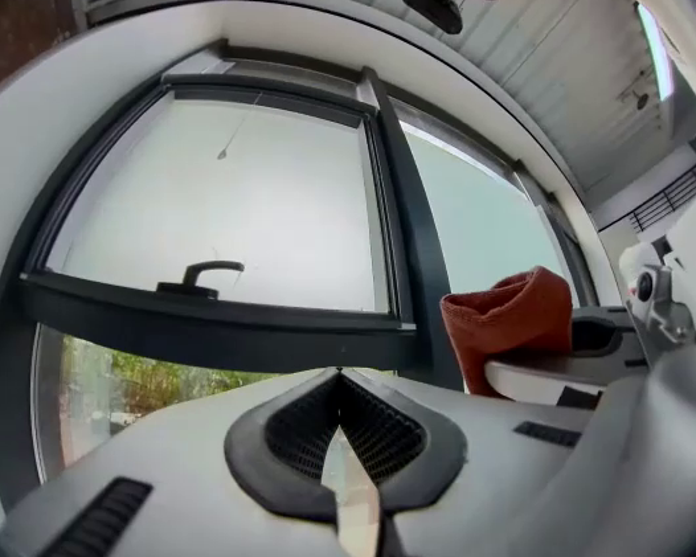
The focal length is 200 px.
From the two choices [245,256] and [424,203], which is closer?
[245,256]

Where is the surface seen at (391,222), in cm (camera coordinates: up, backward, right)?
(13.2, -46.3, 10.3)

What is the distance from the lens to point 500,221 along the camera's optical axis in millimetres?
931

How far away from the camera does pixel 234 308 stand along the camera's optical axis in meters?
0.287

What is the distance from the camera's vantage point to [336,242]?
1.598ft

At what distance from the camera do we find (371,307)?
45.3 centimetres

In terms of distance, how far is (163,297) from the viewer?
0.255m

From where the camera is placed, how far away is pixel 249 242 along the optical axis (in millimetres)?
402

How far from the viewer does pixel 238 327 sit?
0.923ft

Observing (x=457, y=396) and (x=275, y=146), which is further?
(x=275, y=146)

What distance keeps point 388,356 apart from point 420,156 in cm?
89.3

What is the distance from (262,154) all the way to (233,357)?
0.556 metres

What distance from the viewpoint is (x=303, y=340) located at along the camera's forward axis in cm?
31.4

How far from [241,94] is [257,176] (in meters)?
0.447

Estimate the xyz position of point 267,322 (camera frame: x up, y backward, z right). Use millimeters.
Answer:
(-68, -291, -122)

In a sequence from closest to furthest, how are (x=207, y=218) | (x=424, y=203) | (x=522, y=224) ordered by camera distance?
(x=207, y=218), (x=424, y=203), (x=522, y=224)

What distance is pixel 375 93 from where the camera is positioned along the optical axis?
731mm

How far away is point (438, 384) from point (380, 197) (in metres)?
0.452

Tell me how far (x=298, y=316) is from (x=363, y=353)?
0.132 m

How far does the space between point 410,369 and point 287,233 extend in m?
0.398

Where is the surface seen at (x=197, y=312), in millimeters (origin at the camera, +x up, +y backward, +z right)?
(-54, -254, -223)

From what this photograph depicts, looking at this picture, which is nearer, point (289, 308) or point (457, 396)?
point (457, 396)

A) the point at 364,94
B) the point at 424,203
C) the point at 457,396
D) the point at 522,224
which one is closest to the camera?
the point at 457,396
